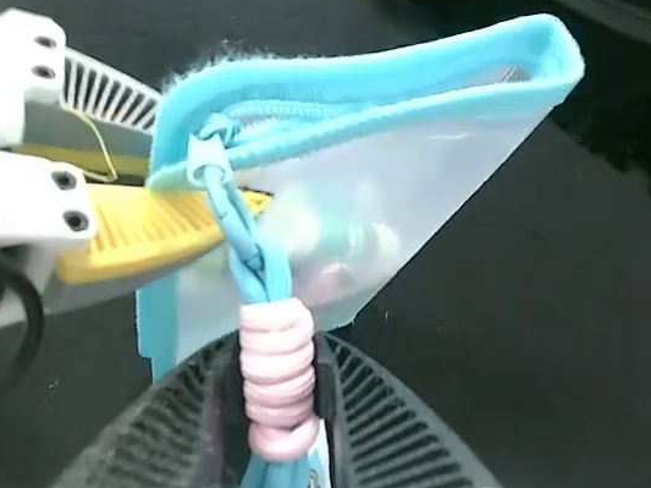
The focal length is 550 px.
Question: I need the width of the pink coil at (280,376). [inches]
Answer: 0.6 inches.

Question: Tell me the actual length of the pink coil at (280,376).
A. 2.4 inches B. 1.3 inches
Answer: B.

